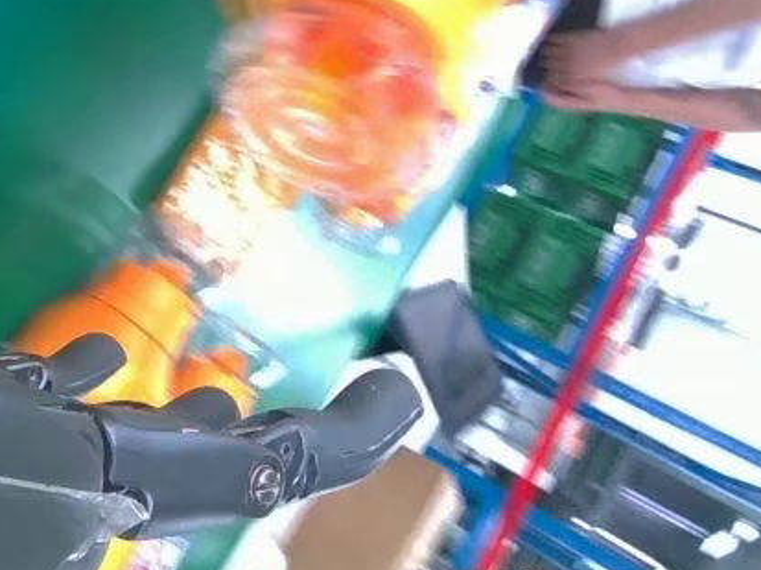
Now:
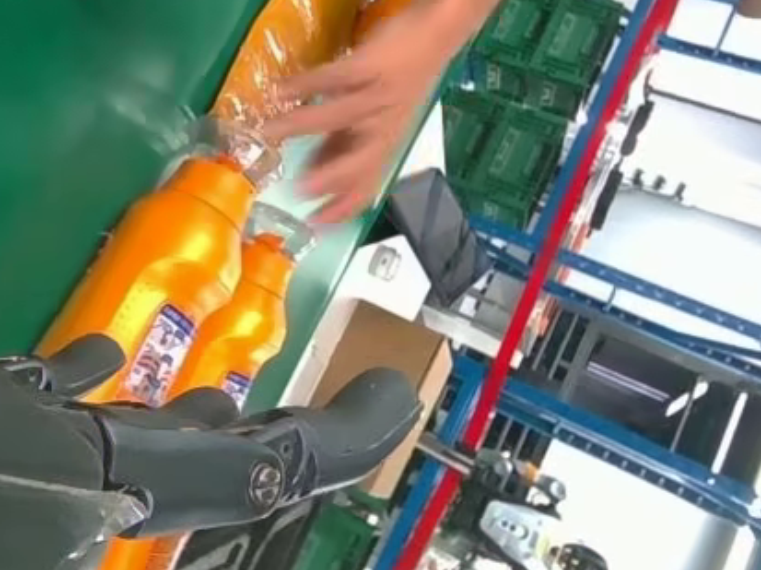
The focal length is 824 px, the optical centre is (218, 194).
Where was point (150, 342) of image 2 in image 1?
hidden
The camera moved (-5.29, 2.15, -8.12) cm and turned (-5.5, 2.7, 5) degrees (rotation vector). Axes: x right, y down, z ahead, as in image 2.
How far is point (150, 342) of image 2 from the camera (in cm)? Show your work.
Match in image 1: hidden, so can't triangulate
Depth ≈ 47.2 cm
